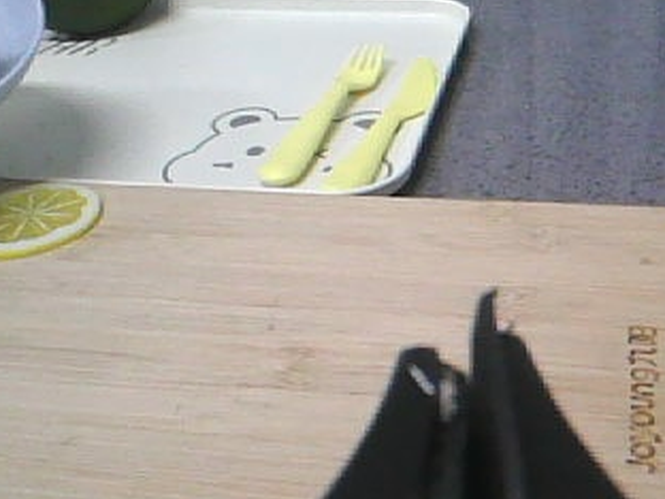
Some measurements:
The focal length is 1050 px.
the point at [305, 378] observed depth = 36.7cm
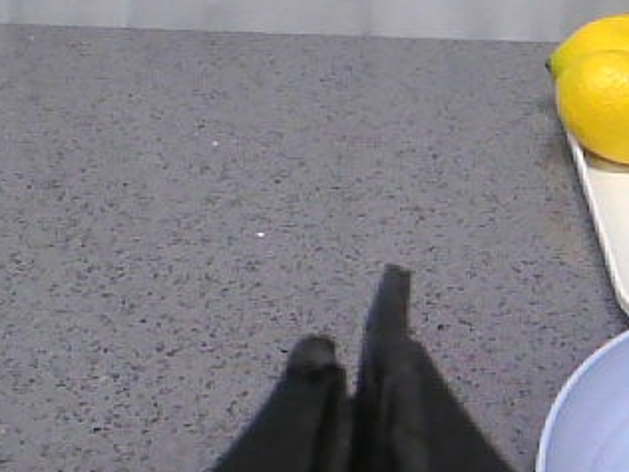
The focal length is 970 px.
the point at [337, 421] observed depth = 10.3cm
